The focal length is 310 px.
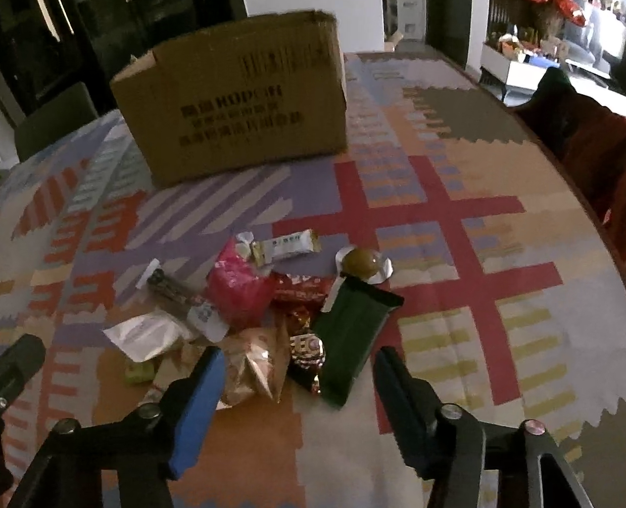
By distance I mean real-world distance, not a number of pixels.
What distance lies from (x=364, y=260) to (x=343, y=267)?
0.02m

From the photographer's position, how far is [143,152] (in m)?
0.29

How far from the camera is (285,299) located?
0.22 metres

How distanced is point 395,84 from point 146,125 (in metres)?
0.39

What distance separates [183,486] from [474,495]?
206 mm

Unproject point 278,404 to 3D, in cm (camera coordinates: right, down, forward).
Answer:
(-2.3, 10.3, 19.1)

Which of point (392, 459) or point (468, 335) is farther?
point (468, 335)

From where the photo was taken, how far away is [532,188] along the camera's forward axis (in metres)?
0.28

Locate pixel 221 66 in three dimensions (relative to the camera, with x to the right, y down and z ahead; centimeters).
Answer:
(-8.1, -17.3, 23.2)

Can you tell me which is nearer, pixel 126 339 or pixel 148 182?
pixel 126 339

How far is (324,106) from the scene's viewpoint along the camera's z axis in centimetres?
28.0

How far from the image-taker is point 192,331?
0.23m

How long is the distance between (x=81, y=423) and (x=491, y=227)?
1.391 ft

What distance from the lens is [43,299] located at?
0.27 meters

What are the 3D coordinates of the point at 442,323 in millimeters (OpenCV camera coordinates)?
(98, 51, 211)

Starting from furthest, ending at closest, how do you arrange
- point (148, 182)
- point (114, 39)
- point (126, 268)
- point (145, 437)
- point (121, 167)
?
point (114, 39), point (121, 167), point (148, 182), point (126, 268), point (145, 437)

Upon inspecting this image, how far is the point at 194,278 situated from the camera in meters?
0.26

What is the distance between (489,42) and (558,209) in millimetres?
2333

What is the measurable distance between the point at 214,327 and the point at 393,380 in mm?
162

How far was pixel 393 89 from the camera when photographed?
0.43 m

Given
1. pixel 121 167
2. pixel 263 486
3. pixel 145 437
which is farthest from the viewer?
pixel 121 167

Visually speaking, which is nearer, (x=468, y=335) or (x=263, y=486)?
(x=263, y=486)

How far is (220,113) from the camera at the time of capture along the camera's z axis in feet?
0.89
